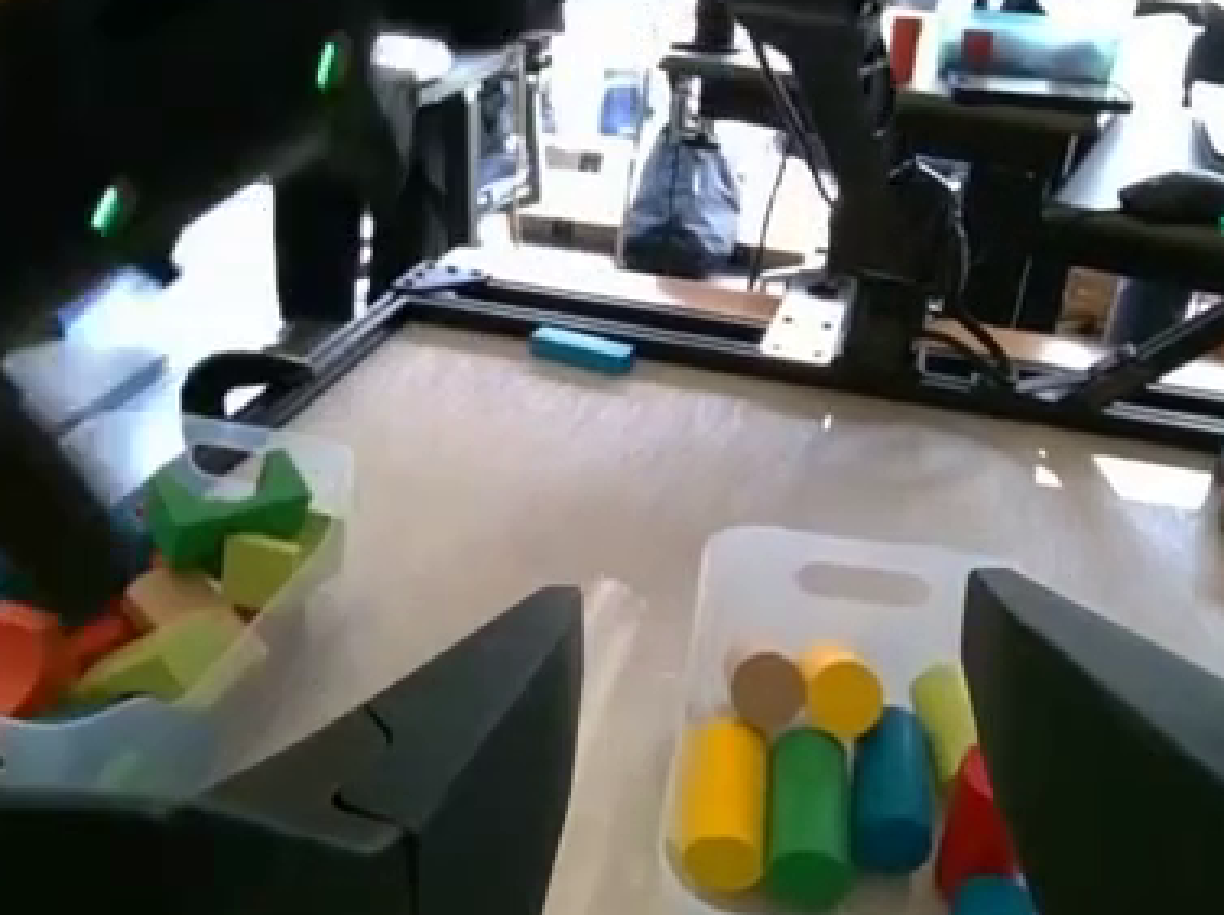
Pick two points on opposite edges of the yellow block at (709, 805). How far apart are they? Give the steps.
True size ≈ 3.2 cm
Edge pixels: (676, 804), (764, 807)
Apparent size = √((764 − 676)² + (807 − 804)²) = 88 px
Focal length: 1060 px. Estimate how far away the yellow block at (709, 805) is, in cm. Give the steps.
Distance = focal length × true size ÷ apparent size = 1060 × 3.2 ÷ 88 = 38.5 cm
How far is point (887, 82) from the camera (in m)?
0.551
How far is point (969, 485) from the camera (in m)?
0.655
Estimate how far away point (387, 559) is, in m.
0.554
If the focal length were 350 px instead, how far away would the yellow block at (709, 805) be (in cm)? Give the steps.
Distance = focal length × true size ÷ apparent size = 350 × 3.2 ÷ 88 = 12.7 cm
